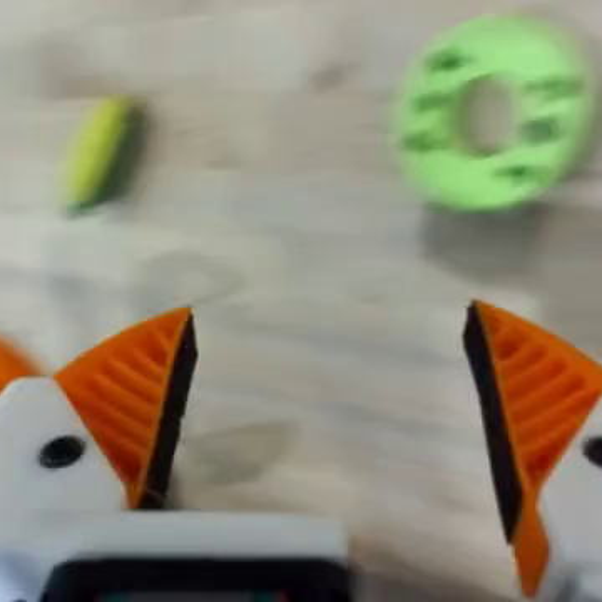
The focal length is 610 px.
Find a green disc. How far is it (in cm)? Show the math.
Position in the image: (505, 49)
Opposite edges: (397, 113), (592, 113)
Size in the image = 592 - 397 = 195 px
Actual size ≈ 9.2 cm
Distance from the camera = focal length · actual size / size in the image = 610 · 9.2 / 195 = 28.8 cm
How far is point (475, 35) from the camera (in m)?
0.28
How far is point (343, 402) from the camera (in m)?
0.41
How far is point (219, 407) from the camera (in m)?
0.46
